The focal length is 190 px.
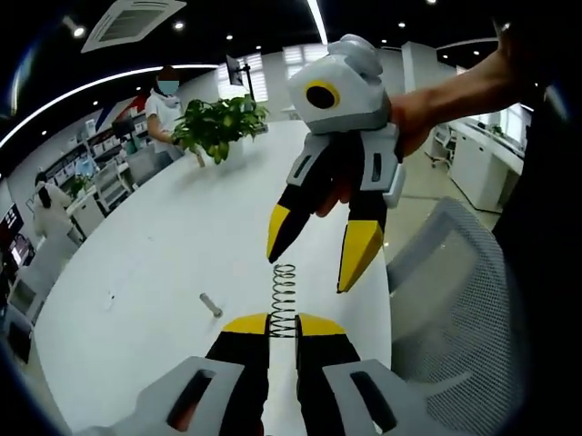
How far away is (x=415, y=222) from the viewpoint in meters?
1.525

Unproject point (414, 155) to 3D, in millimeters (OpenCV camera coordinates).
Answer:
(2316, -1286, 2748)

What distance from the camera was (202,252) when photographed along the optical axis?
399 millimetres

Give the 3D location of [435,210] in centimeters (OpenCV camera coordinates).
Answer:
(21.9, -2.4, 22.0)

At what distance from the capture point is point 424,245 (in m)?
0.242

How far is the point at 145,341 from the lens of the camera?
0.233m

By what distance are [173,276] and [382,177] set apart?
1.353 feet

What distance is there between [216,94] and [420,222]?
233.33 inches

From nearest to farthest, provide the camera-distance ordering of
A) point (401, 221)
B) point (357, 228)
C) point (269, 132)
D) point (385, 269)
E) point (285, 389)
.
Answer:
point (357, 228), point (285, 389), point (385, 269), point (269, 132), point (401, 221)

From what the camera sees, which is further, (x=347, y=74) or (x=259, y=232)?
(x=259, y=232)

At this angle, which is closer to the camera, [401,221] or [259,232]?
[259,232]

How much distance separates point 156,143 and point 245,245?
4.574 ft

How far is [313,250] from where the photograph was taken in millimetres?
364

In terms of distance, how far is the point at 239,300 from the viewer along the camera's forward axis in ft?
0.981

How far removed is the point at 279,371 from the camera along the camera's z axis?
202 mm

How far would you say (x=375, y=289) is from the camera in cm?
27.7

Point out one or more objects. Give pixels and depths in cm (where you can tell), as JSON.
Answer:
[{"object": "spring", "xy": [283, 297]}, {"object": "pin", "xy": [211, 304], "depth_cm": 25.9}]

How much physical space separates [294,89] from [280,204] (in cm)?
10.1
